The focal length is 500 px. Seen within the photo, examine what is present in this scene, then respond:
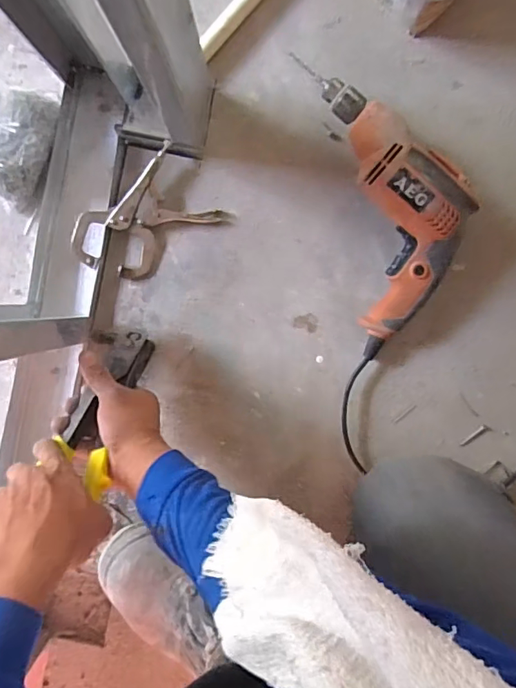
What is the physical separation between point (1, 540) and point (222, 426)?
0.921 ft

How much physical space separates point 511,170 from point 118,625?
722mm

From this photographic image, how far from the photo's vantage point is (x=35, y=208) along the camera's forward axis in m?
0.59

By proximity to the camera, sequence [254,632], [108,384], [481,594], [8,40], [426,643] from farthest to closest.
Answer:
1. [8,40]
2. [108,384]
3. [481,594]
4. [254,632]
5. [426,643]

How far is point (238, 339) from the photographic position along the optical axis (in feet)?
1.98

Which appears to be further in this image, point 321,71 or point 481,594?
point 321,71

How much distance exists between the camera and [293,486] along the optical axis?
59.9 centimetres

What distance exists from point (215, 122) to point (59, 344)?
304 millimetres

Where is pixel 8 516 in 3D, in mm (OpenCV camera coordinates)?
(-196, 135, 397)

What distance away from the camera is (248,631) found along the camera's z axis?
0.32 meters

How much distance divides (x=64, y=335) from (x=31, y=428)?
6.41 inches

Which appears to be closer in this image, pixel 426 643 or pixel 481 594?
pixel 426 643

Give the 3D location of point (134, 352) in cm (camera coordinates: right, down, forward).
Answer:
(-13.5, 0.9, 54.9)

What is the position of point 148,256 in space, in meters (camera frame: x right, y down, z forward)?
(-0.130, -0.103, 0.594)

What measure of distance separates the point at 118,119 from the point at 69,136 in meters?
0.06

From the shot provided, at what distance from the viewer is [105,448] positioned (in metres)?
0.49

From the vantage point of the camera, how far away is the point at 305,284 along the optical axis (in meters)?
0.60

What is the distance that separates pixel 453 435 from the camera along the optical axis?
24.28 inches

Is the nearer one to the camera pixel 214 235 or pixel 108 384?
pixel 108 384

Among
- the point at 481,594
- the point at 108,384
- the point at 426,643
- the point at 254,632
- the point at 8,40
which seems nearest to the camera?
the point at 426,643

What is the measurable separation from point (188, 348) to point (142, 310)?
0.230 feet

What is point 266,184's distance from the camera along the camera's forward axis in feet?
1.90

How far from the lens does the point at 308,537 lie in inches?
12.18
